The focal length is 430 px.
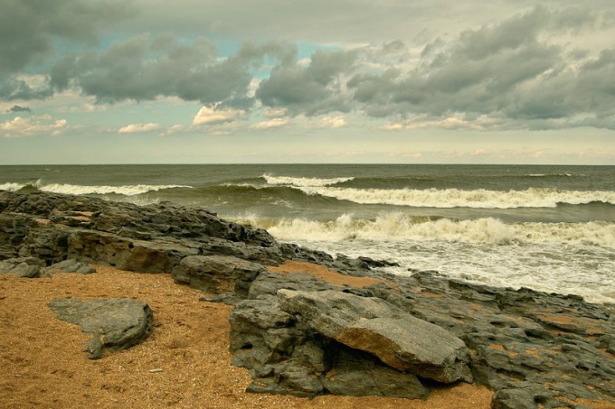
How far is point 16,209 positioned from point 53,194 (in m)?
1.62

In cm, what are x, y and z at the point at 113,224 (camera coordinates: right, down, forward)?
(-547, 56, 1223)

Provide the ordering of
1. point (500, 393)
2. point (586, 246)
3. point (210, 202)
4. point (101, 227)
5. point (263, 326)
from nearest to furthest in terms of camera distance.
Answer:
point (500, 393) < point (263, 326) < point (101, 227) < point (586, 246) < point (210, 202)

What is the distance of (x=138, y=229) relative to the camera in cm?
1237

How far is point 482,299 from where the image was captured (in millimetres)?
10086

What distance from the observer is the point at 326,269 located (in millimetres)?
12766

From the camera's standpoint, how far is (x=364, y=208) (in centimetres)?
3347

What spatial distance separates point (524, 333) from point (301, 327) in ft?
12.2

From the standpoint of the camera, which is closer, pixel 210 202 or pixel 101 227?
pixel 101 227

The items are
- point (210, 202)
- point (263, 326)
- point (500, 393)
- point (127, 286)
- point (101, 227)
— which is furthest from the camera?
point (210, 202)

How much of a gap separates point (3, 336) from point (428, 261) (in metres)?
13.1

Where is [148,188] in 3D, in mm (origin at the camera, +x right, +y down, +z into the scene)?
(-16782, -1721, 45844)

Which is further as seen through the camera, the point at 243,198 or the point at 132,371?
the point at 243,198

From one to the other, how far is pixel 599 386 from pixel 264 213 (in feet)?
83.7

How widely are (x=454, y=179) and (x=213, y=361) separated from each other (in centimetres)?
5656

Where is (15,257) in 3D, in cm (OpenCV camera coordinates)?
(-758, 139, 1127)

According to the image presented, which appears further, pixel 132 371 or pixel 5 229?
pixel 5 229

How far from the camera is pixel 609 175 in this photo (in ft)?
244

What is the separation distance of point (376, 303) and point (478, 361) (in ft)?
5.27

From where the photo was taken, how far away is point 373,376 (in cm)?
563

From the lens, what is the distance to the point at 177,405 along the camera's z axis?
5.22 m

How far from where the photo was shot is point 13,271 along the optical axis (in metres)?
9.42

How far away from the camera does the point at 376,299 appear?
708 cm
